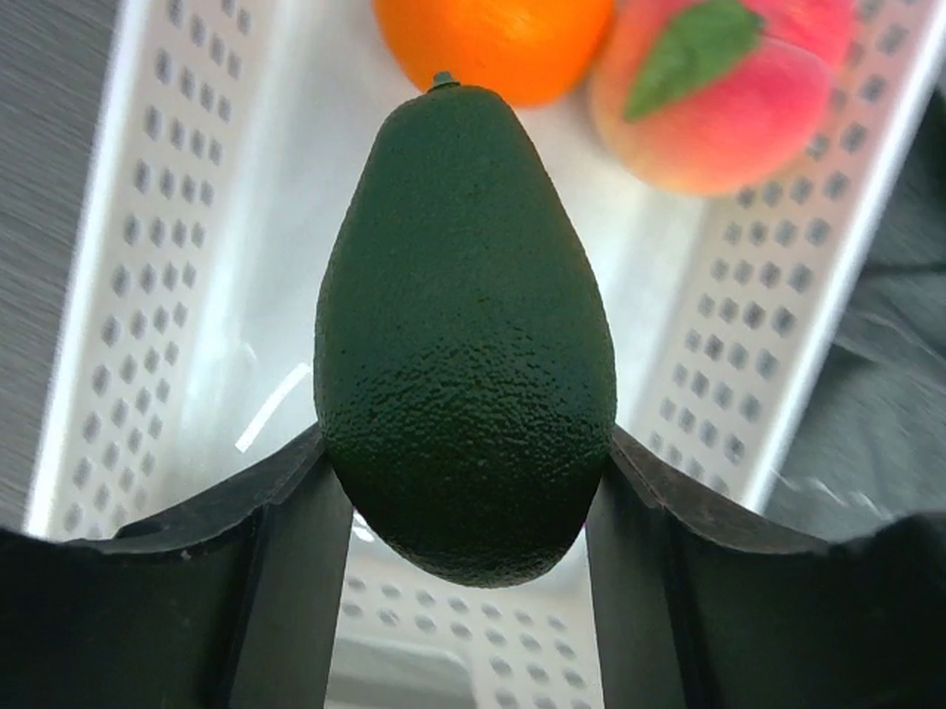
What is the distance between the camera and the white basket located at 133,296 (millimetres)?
177 millimetres
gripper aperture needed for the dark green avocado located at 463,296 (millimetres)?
55 millimetres
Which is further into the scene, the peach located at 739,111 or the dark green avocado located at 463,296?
The peach
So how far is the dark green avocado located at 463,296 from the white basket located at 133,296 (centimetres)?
13.2 centimetres
